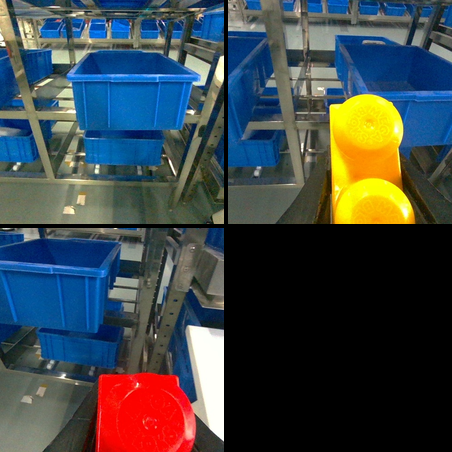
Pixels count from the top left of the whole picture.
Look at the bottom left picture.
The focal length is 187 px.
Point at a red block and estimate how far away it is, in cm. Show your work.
Location: (144, 415)
Opposite edges: (97, 412), (193, 412)
Span in the image = 193 − 97 = 96 px
True span ≈ 3.3 cm
Distance from the camera = focal length × true span ÷ span in the image = 187 × 3.3 ÷ 96 = 6.4 cm
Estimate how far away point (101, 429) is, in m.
0.061
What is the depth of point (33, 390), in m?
1.195
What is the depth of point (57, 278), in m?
0.423
